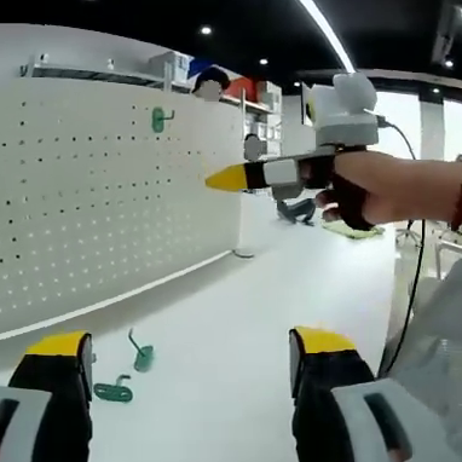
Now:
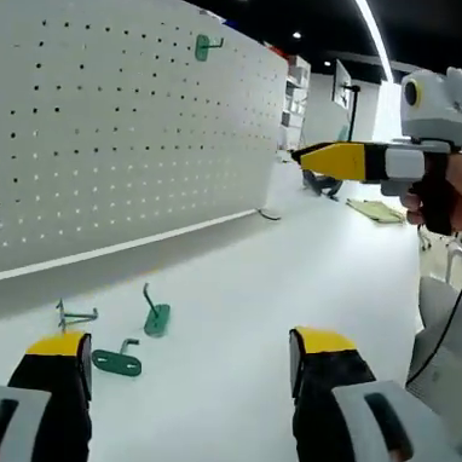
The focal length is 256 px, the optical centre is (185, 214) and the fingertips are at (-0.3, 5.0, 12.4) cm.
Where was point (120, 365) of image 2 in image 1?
[115, 394]
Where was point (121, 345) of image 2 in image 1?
[116, 380]
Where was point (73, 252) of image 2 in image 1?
[69, 309]
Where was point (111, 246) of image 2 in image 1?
[101, 301]
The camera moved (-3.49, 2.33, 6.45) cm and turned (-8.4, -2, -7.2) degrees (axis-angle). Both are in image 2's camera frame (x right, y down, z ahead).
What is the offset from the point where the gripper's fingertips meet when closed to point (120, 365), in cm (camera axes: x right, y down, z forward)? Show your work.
Same point in image 1: (115, 394)
Lens distortion: too large to triangulate
Depth by eye ≈ 18.5 cm
Right of the camera ≈ -5.6 cm
Down from the camera ≈ 12.9 cm
Offset = (right, down, depth) - fingertips = (-5.6, 12.9, 18.5) - (-0.3, 5.0, 12.4) = (-5.3, 7.9, 6.1) cm
Between the fingers? no
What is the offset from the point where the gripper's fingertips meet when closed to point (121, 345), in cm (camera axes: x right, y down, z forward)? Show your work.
Same point in image 1: (116, 380)
Lens distortion: too large to triangulate
Depth by eye ≈ 22.0 cm
Right of the camera ≈ -6.2 cm
Down from the camera ≈ 12.7 cm
Offset = (right, down, depth) - fingertips = (-6.2, 12.7, 22.0) - (-0.3, 5.0, 12.4) = (-5.9, 7.7, 9.6) cm
Between the fingers? no
